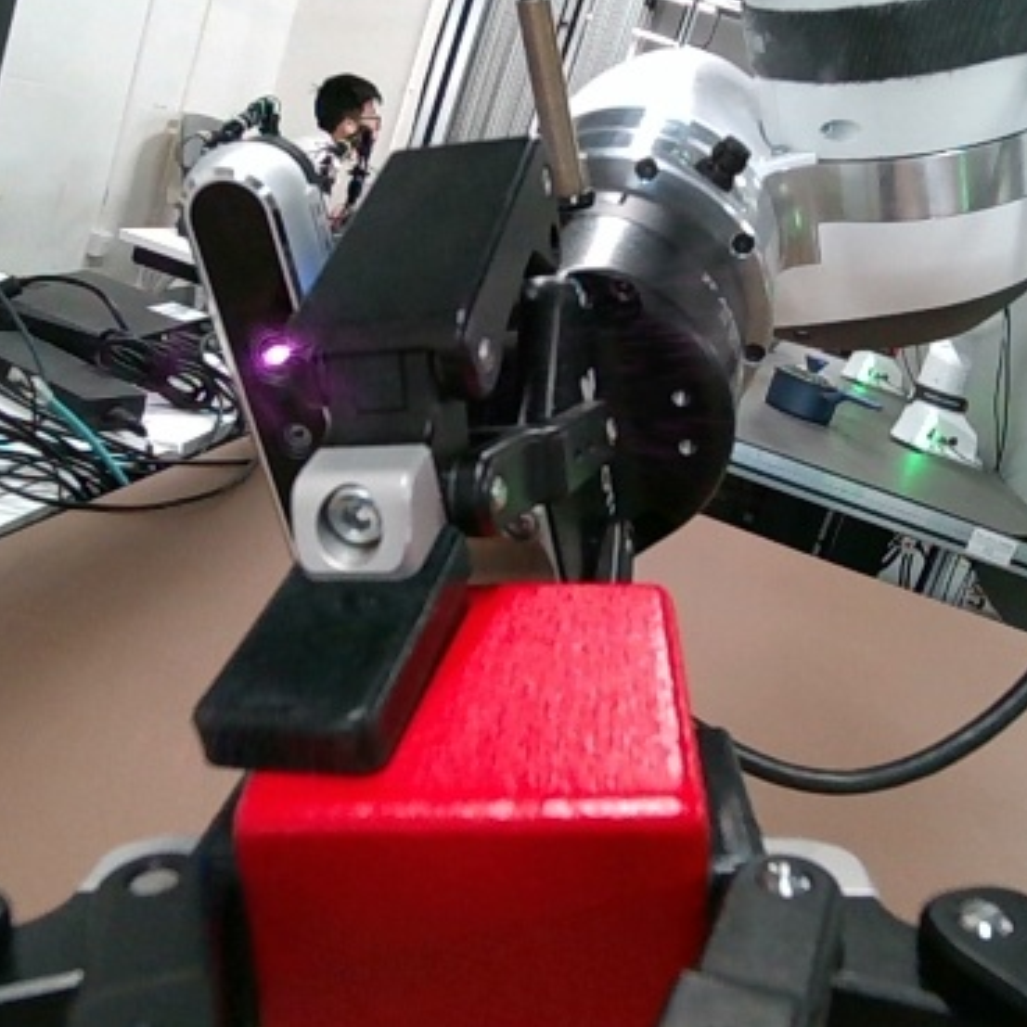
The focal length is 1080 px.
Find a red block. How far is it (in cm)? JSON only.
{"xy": [510, 878], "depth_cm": 11.0}
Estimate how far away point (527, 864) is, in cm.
10.9
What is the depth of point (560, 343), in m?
0.225
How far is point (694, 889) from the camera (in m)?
0.110
